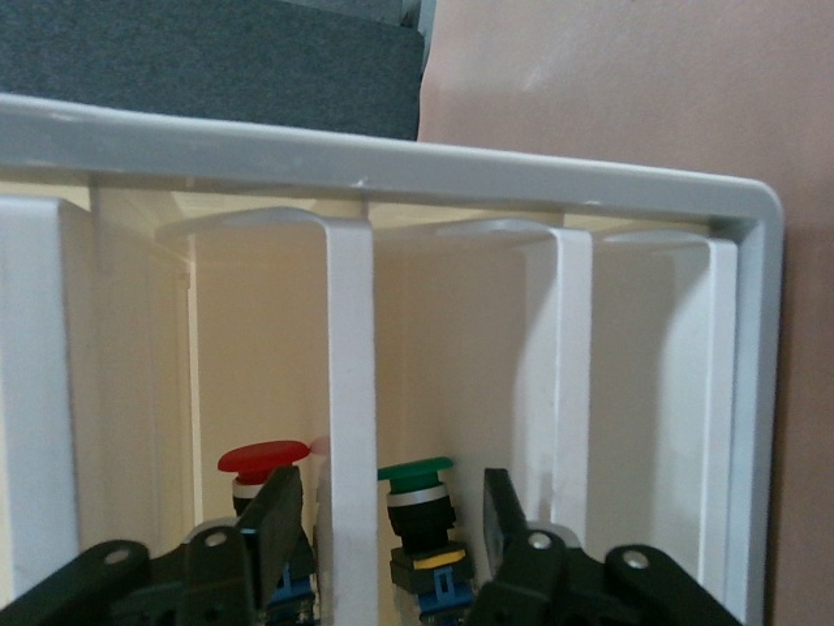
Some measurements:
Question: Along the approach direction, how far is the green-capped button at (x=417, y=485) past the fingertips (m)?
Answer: 0.065 m

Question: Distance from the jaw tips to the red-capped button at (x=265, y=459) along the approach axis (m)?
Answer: 0.035 m

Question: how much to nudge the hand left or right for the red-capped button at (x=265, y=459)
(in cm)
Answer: 5.1 cm left

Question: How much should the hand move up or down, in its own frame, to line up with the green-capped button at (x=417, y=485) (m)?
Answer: 0.020 m down

